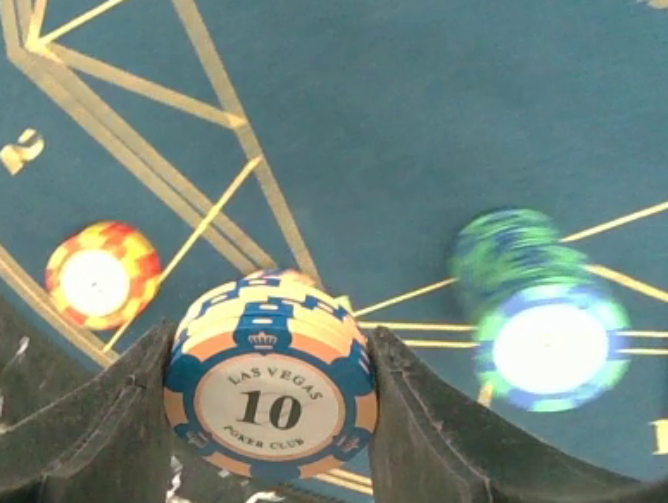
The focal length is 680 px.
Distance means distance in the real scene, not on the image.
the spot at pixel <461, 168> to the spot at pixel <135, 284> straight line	13.3 cm
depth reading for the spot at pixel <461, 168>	24.7 cm
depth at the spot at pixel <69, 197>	26.5 cm
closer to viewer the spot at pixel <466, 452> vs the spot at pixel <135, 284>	the spot at pixel <466, 452>
